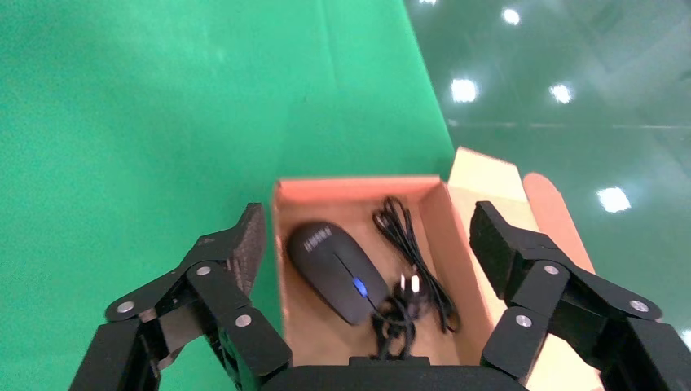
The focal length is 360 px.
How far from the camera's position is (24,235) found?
0.919ft

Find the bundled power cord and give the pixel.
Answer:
(411, 281)

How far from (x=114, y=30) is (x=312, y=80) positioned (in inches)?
8.93

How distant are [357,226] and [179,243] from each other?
171 mm

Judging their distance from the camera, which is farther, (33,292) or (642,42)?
(642,42)

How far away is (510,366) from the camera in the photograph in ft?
0.233

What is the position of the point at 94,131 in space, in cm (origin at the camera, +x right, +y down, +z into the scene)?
(-24.1, -6.5, 33.5)

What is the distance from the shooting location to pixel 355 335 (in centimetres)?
32.5

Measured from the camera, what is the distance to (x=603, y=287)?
3.87 inches

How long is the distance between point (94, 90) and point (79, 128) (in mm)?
48

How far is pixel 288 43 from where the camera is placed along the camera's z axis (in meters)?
0.470

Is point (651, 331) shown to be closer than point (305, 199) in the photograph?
Yes

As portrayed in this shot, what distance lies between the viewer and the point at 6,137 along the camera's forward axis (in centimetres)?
30.9

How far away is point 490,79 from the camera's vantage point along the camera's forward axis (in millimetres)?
582

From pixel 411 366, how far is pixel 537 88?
0.673 m

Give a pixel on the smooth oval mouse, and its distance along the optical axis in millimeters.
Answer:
[336,271], 318 millimeters

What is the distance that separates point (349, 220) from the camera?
1.235 feet

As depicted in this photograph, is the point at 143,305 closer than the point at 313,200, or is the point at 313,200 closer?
the point at 143,305

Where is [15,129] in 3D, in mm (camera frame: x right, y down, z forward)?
(-296, -63, 313)
